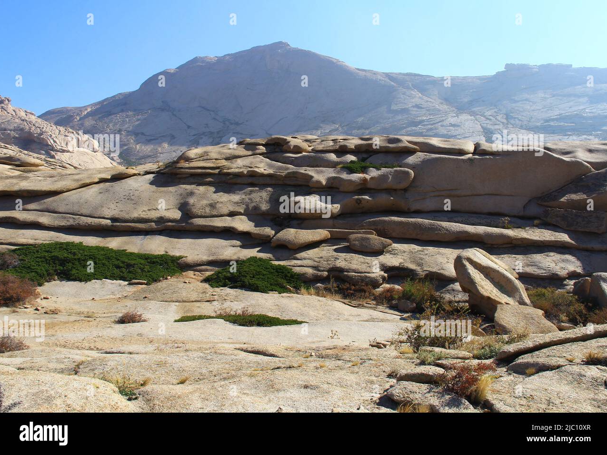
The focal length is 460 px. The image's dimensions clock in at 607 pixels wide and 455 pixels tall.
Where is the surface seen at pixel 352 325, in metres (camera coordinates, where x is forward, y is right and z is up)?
(12.91, 1.36, -2.74)

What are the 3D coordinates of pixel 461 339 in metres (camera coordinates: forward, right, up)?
(9.18, 3.15, -2.23)

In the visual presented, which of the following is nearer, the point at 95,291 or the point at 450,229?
the point at 95,291

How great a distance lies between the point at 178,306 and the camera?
1437cm

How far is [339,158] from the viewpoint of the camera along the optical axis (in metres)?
23.6

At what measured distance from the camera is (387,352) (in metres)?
8.67

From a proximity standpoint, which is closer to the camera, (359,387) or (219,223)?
(359,387)

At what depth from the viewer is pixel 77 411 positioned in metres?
4.29

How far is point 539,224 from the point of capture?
2054 centimetres

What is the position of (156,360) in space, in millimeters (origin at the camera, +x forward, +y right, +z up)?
(7399, -2352, -2134)

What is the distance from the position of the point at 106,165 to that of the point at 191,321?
150 feet

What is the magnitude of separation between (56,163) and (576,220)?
3201 cm

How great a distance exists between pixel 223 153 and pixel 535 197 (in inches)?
615

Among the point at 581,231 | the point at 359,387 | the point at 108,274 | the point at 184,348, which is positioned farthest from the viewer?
the point at 581,231

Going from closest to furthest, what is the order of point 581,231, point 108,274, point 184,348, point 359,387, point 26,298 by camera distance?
point 359,387 → point 184,348 → point 26,298 → point 108,274 → point 581,231

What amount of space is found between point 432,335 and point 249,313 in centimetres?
612

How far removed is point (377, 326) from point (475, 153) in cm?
1384

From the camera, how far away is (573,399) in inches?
203

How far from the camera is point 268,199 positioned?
21.8 metres

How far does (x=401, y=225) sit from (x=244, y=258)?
6869 mm

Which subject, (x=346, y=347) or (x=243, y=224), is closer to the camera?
(x=346, y=347)

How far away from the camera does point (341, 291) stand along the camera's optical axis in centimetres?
1673

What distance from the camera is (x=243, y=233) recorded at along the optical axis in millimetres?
20432
